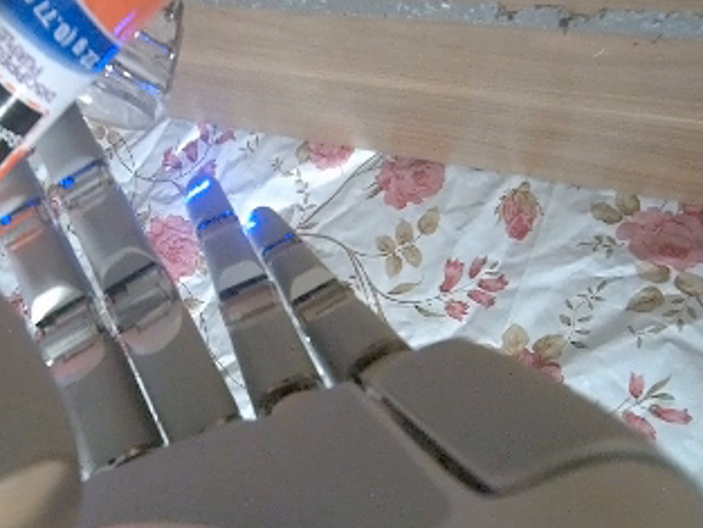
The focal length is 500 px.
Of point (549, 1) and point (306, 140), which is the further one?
point (306, 140)

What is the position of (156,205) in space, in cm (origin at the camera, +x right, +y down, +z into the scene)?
(-23.0, -6.6, 56.5)

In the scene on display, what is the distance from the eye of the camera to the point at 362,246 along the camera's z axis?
1.741 feet

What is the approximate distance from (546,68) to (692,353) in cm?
27.5

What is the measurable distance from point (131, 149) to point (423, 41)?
15.82 inches

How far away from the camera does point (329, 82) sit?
0.385 metres

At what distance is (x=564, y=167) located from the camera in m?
0.478

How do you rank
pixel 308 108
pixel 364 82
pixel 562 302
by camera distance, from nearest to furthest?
1. pixel 364 82
2. pixel 308 108
3. pixel 562 302

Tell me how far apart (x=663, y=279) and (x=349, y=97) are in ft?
0.951

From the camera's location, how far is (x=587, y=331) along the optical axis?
1.619 feet

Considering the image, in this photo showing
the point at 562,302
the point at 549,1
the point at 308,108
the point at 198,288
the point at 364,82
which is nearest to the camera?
the point at 549,1

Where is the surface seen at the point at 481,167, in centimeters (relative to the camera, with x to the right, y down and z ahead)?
(10.7, -7.8, 51.9)

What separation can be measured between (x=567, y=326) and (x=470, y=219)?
115mm

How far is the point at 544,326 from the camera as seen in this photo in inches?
19.58

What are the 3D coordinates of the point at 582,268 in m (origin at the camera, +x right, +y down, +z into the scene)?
(0.183, 0.007, 0.507)

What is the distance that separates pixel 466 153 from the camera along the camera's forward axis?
1.604 ft

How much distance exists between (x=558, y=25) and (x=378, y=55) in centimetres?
9.6

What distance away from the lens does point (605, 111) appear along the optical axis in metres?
0.364

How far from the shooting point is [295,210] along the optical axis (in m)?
0.552

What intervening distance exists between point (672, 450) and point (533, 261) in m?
0.165

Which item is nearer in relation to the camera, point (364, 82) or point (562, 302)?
point (364, 82)

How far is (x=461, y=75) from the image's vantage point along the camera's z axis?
0.343 meters

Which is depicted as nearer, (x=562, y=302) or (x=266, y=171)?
(x=562, y=302)
